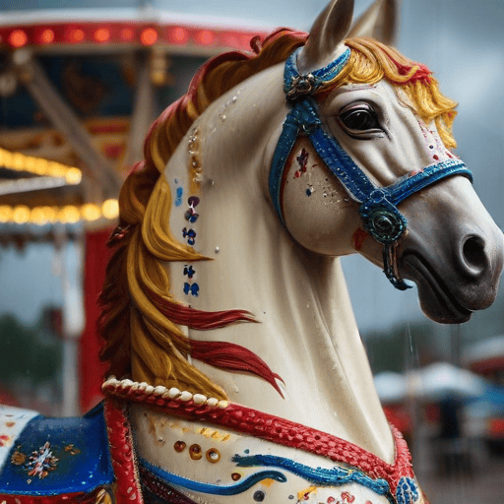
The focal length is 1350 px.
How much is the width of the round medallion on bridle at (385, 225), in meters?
0.05
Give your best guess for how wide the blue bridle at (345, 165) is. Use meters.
0.23
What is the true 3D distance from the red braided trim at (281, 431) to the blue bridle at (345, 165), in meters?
0.34
